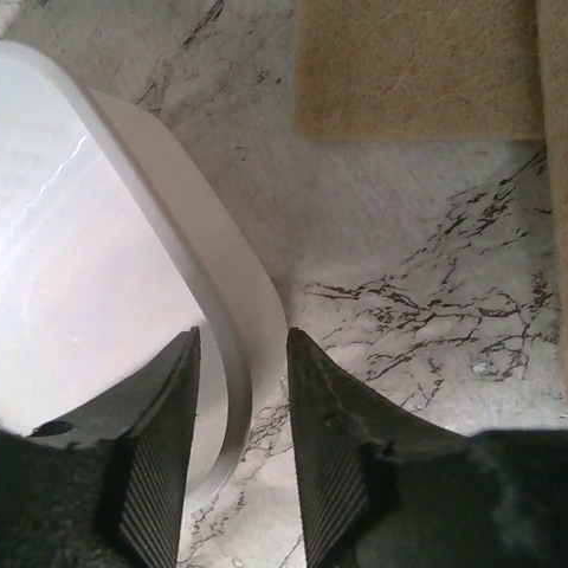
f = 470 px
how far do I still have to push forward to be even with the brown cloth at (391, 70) 6.1 cm
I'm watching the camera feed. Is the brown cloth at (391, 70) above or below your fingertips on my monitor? above
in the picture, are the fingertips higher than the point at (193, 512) yes
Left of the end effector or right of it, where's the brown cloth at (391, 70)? right
